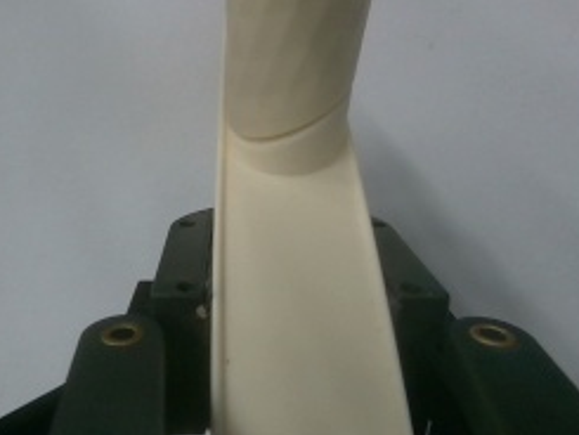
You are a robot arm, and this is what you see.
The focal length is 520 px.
- Euclidean the brush at (306,334)–the point at (105,232) (metres): 0.19
- est. distance the point at (159,154) to the point at (440,197) (metres): 0.14
- sensor-to-point at (109,112) distance (metres): 0.29
- the point at (109,112) to the point at (445,377) straight line (metres): 0.26
